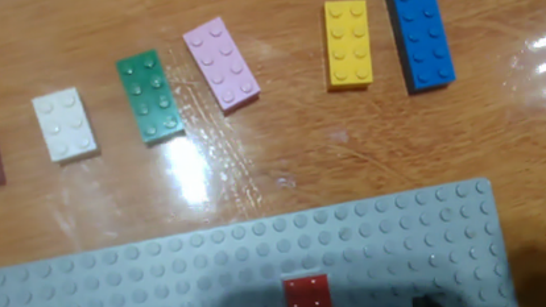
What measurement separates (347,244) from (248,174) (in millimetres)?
46

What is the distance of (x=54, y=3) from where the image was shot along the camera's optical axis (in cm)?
23.0

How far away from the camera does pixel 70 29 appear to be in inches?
9.03

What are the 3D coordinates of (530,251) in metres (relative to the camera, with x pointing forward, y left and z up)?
(0.237, -0.101, -0.038)

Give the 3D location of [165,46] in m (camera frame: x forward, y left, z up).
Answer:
(0.232, 0.042, 0.042)

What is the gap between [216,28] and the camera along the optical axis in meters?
0.223

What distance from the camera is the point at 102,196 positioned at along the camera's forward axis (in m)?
0.222

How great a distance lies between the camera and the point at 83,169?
22.3 centimetres

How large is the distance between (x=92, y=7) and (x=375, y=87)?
0.115 m

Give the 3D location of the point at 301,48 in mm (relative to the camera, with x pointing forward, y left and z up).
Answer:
(238, -11, 42)

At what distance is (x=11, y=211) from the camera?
0.218 metres

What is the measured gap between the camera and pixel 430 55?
231 mm

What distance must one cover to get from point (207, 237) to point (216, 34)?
0.076 m

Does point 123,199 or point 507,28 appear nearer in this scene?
point 123,199

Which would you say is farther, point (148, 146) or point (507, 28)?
point (507, 28)

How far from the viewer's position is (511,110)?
243mm

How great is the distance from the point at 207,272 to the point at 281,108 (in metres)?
0.069

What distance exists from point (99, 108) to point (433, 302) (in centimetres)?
14.6

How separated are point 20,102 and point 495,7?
191mm

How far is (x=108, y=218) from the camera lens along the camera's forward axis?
22.1cm
